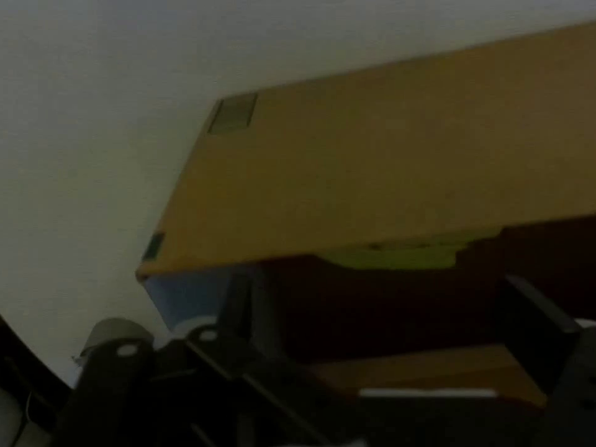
1. Could you tell me how far apart point [89, 72] and point [487, 246] really are?
approximately 18.8 inches
2. Let me know the depth of point [37, 399].
approximately 36.2 inches
3. Compared with point [593, 395], is point [487, 246] closer to the camera? Return a boolean.
false
4. Please report the distance between the lens and point [585, 412].
approximately 3.3 inches
5. How far is point [89, 72] from me, looking through this camera?
approximately 18.2 inches
6. Check: point [94, 291] nearer than 21 inches to camera? Return a boolean.
false
7. How far away does point [366, 305] sit from the point where this was shot?
approximately 23.8 inches
8. In the actual world, point [585, 412] is how far from point [37, 399]?
approximately 42.3 inches
